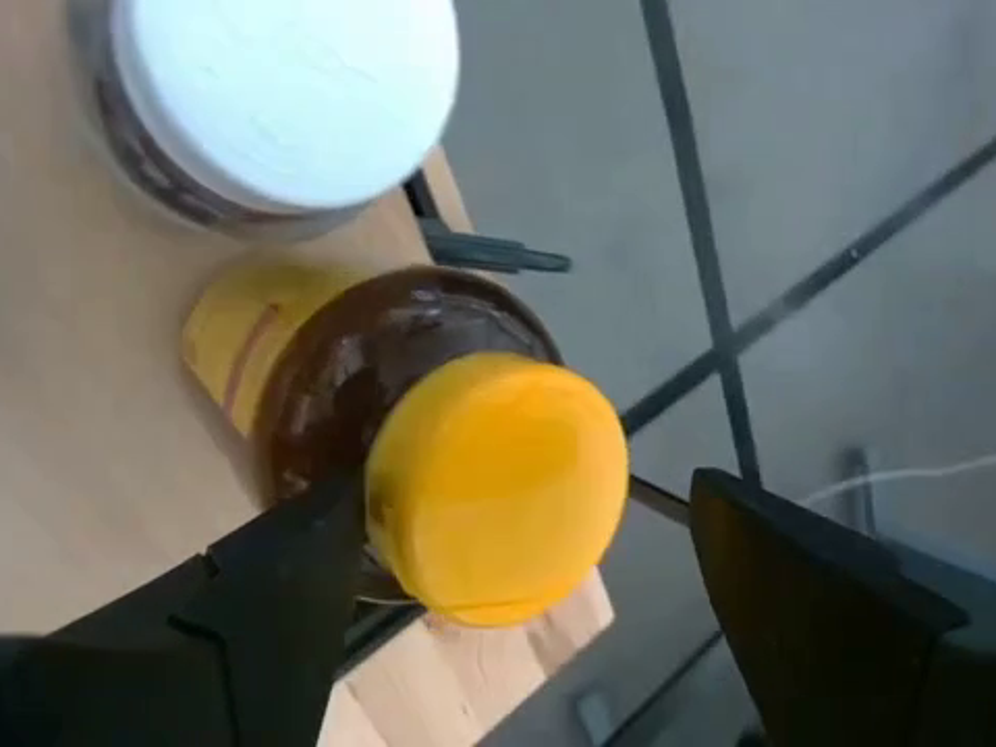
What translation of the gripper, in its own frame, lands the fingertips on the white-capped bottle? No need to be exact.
38 mm to the left, 60 mm up and 10 mm forward in the gripper frame.
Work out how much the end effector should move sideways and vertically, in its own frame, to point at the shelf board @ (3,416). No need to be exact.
In the end effector's frame, pointing the fingers straight at the shelf board @ (3,416) calls for a shift of 144 mm to the left and 21 mm down.
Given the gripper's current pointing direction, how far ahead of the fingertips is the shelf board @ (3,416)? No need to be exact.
Approximately 77 mm.
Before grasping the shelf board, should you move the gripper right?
nope
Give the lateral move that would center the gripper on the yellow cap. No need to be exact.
Maybe 5 mm to the left.
